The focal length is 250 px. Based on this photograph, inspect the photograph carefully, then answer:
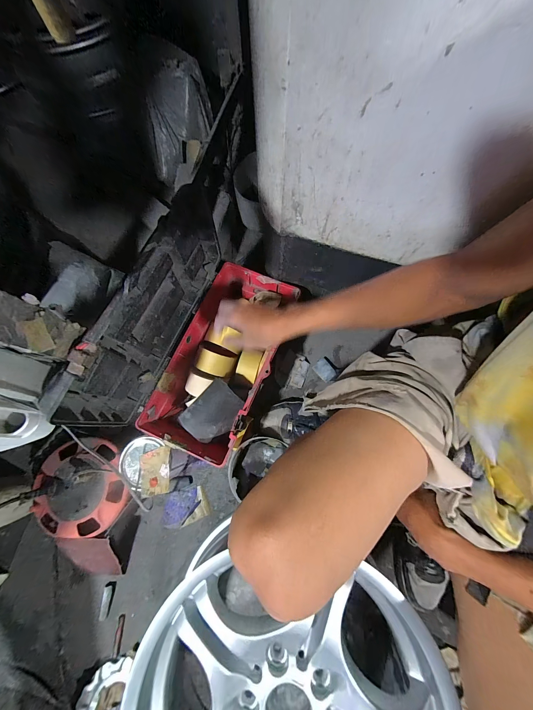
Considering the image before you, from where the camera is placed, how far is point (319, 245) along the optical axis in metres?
0.448

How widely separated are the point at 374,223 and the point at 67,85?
0.891 m

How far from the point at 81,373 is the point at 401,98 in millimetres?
452

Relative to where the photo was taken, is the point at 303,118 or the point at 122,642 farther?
the point at 122,642

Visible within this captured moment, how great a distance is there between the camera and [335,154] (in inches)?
11.64

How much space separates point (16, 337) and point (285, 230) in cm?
39.7

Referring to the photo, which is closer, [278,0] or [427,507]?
[278,0]

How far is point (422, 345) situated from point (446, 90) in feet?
0.802

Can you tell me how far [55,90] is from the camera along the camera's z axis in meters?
0.666

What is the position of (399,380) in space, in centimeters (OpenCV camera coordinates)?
(17.0, 3.2, 32.5)

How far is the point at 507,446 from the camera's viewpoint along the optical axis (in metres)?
0.263

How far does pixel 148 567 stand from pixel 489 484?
691mm

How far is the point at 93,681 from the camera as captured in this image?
0.526 meters

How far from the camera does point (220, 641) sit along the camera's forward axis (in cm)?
38.6

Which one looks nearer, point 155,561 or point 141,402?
point 141,402

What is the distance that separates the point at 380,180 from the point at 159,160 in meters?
0.675

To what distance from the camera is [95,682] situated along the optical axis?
52.3cm

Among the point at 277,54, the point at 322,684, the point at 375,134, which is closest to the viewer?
the point at 277,54

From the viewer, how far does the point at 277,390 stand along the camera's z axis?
713 millimetres

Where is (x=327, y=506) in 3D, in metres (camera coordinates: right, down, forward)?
(0.051, 0.128, 0.214)

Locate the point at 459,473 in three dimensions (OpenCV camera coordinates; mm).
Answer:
(212, 131, 279)

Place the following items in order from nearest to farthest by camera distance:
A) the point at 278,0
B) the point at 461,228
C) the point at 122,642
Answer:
the point at 278,0, the point at 461,228, the point at 122,642

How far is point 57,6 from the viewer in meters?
0.280
